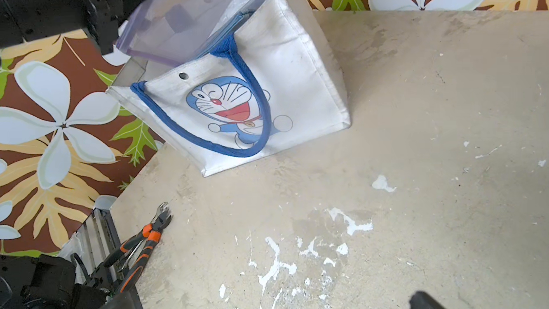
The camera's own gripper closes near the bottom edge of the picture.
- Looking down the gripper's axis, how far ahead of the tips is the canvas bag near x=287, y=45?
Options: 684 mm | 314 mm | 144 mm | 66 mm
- 314 mm
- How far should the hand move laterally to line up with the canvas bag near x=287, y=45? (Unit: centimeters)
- right by 1.9 cm
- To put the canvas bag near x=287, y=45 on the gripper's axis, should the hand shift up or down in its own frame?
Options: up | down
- up
